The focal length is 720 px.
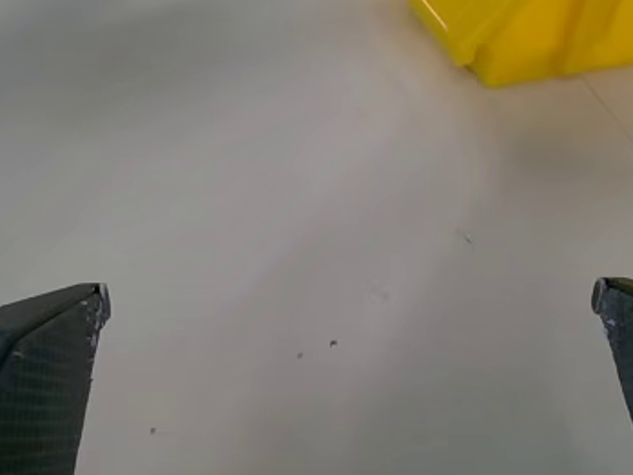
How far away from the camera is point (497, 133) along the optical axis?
27.8 centimetres

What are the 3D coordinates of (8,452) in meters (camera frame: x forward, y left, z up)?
(0.069, 0.030, -0.021)

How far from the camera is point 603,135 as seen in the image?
0.281 meters

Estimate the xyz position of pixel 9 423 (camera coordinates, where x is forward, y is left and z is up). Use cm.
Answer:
(7.0, 3.0, -1.8)

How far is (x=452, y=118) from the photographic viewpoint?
283 mm

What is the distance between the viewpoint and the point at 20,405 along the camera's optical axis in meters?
0.072

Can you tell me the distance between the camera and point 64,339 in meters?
0.086

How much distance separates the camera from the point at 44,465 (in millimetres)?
78

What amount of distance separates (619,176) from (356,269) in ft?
0.368

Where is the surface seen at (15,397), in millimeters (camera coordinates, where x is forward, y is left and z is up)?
(72, 30, -16)

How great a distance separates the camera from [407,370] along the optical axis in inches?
7.92

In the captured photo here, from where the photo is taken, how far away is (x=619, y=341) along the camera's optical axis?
0.098 metres

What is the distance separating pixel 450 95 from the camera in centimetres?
29.4
